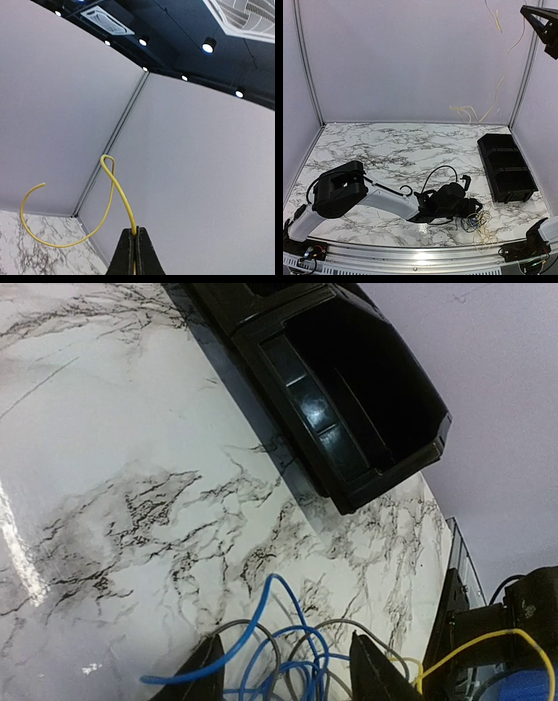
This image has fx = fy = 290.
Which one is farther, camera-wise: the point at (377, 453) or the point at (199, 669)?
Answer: the point at (377, 453)
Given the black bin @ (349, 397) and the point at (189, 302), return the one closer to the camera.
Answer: the point at (189, 302)
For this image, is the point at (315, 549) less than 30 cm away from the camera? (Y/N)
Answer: Y
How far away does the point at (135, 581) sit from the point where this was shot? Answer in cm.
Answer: 9.7 cm
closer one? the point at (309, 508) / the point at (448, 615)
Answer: the point at (309, 508)
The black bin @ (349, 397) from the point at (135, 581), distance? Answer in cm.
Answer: 25.8 cm
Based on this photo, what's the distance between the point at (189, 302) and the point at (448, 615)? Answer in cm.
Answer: 35.6 cm
